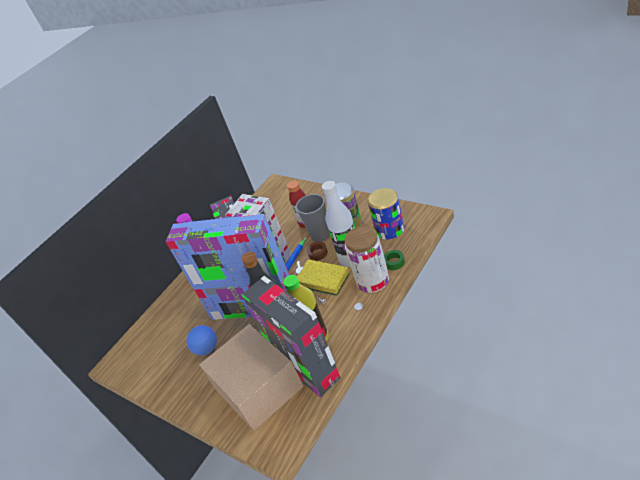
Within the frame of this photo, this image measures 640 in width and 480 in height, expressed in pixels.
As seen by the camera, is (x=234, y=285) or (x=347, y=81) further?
(x=347, y=81)

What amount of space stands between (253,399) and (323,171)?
6.697 ft

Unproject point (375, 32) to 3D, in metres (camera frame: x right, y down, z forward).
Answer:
(0.381, -1.423, 4.065)

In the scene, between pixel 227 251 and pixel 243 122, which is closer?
pixel 227 251

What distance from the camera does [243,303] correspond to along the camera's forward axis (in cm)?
135.5

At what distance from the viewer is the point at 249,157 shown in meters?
3.325

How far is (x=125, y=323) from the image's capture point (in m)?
1.607

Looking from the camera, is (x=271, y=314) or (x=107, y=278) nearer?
(x=271, y=314)

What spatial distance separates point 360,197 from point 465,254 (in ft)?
3.105

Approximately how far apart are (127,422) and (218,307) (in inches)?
22.64

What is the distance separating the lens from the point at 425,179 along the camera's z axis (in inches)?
110.44

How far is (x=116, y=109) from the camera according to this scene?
420.9cm

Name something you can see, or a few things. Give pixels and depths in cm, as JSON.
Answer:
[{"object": "ball", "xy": [201, 340], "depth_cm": 129.7}, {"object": "box", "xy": [252, 376], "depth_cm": 115.0}]

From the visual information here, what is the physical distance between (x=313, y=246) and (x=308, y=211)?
93 mm

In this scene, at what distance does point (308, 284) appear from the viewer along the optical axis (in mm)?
1390

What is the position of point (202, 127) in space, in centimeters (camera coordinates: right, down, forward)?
(-33.4, -32.0, 168.5)

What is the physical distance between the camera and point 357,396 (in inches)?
80.90

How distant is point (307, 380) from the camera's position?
3.854 feet
